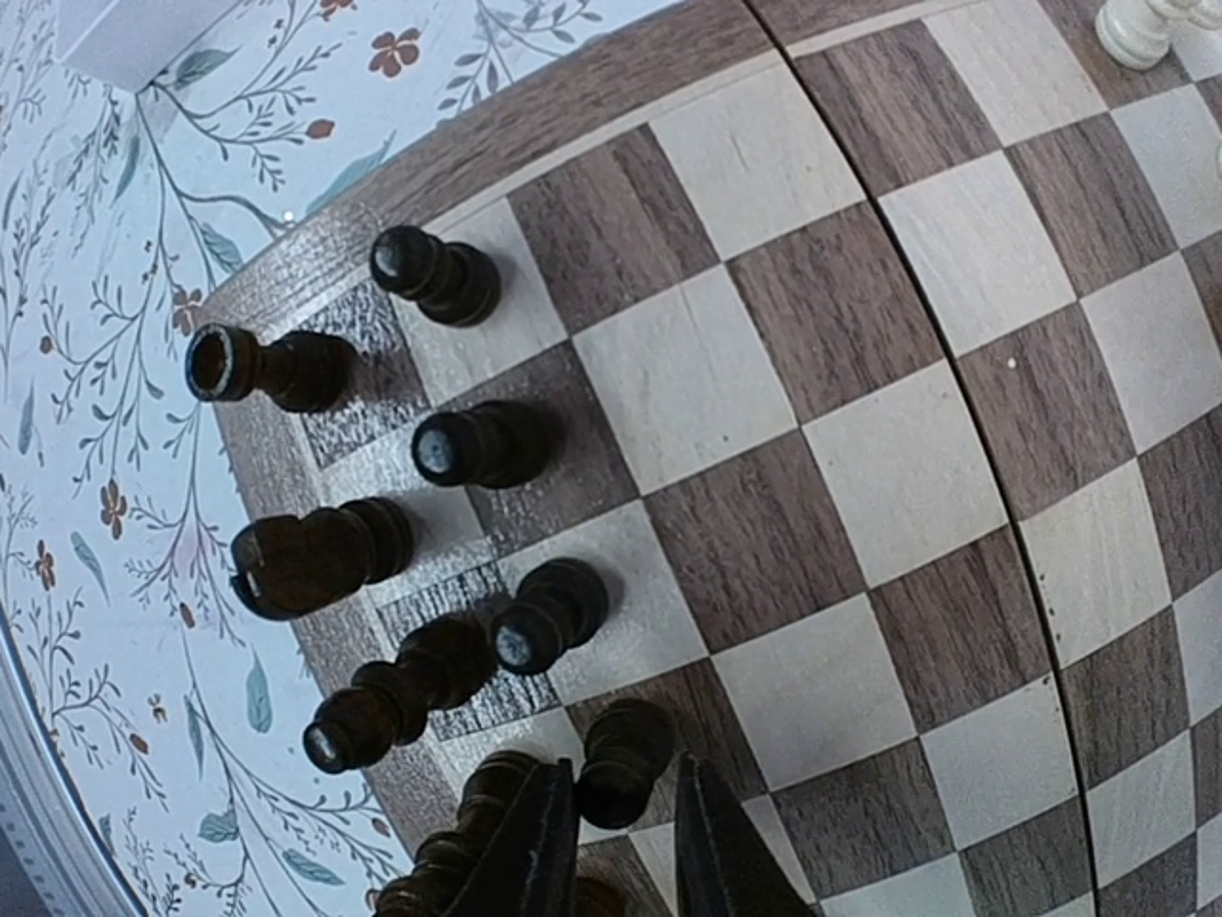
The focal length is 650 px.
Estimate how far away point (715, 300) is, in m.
0.11
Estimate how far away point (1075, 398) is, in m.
0.10
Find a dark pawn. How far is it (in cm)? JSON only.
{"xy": [447, 277], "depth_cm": 9.9}
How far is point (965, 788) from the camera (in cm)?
10.0
